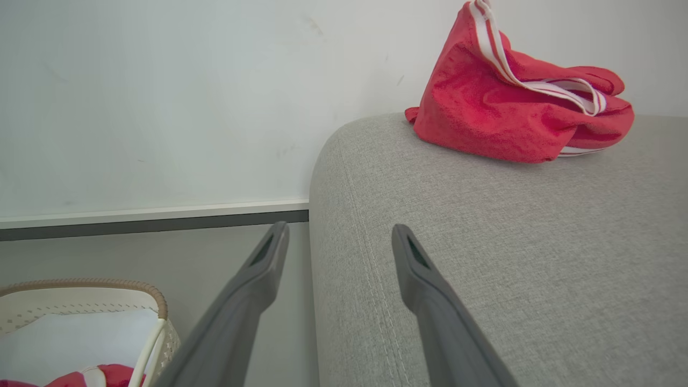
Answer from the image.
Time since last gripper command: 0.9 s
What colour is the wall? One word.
White
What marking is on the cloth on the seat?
White trim with a red stripe
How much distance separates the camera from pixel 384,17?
Close to 41.8 centimeters.
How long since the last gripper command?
0.9 seconds
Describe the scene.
A crumpled red cloth with white trim rests on a grey upholstered surface against a white wall. To the left, a pale basket with a brown rim sits lower down, with some red and white fabric inside. Two dark gripper fingers reach in from the bottom of the view.
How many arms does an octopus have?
Eight arms
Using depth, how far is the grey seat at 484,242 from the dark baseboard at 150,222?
roughly 71.0 centimeters
